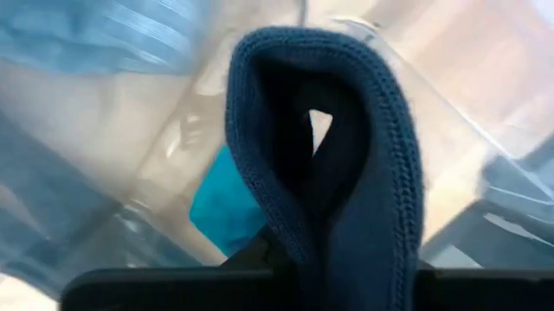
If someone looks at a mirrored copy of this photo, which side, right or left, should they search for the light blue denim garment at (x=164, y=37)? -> right
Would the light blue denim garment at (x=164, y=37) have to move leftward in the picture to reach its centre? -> no
